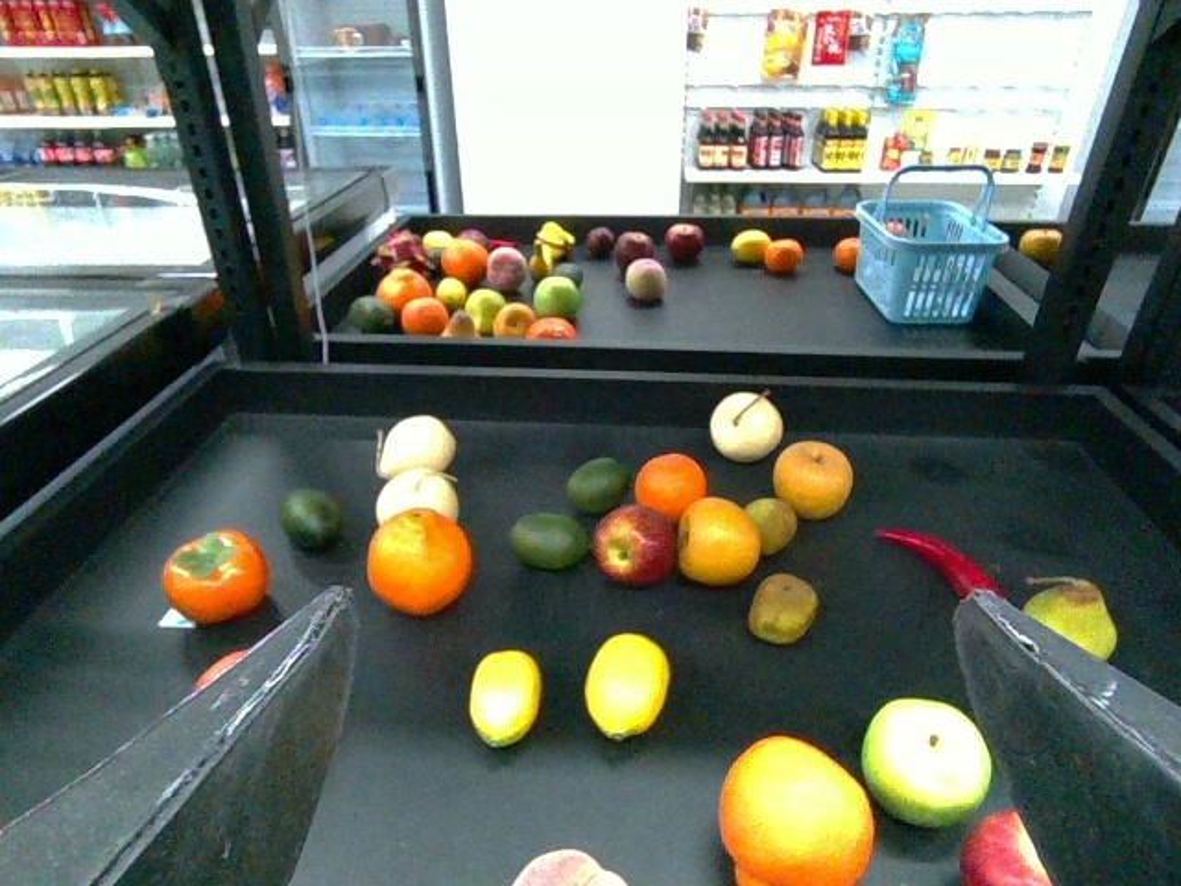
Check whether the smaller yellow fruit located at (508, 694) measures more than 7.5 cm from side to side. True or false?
False.
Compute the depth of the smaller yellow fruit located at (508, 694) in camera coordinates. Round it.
Approximately 57 cm.
